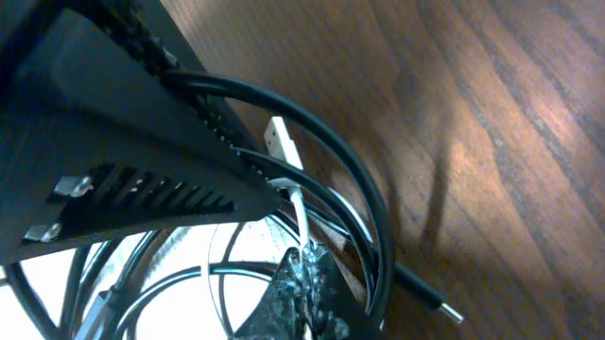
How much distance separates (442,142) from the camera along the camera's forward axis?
110 mm

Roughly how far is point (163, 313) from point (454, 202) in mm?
127

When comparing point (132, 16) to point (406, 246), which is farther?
point (406, 246)

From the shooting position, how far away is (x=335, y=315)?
0.06 metres

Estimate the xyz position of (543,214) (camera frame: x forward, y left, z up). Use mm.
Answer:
(98, -79, -15)

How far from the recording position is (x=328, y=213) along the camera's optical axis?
113 mm

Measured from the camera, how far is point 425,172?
0.11 m

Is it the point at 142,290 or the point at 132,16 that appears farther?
the point at 142,290

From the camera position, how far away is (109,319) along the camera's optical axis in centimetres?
13.5

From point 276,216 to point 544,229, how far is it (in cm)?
9.1

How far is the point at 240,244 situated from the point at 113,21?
0.294 ft

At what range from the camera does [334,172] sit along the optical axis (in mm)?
119

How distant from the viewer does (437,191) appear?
0.355 feet

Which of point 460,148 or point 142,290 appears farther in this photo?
point 142,290

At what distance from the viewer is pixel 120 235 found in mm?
85

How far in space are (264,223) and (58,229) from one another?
6.9 cm

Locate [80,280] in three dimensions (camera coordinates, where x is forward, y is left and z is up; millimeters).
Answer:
(144, 104, -53)
